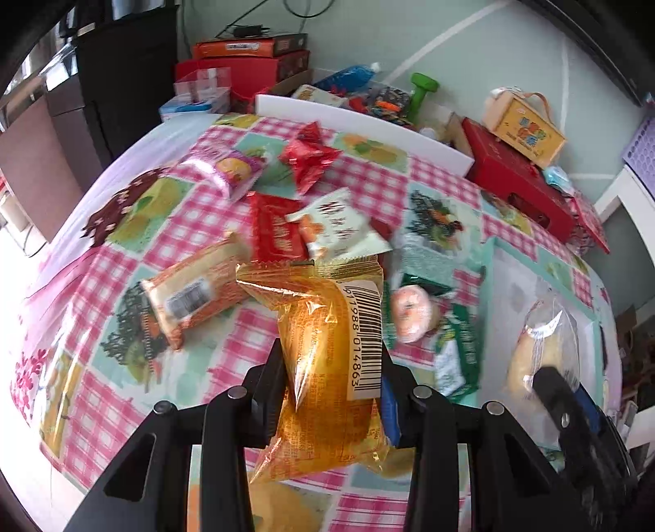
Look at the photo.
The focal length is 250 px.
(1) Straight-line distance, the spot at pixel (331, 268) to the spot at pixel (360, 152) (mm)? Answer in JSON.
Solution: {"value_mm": 292}
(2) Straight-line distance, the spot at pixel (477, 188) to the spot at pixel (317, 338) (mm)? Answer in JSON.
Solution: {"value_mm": 412}
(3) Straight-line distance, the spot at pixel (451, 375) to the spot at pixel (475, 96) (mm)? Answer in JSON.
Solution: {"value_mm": 705}
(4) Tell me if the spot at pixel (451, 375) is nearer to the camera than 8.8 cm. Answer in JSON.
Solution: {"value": false}
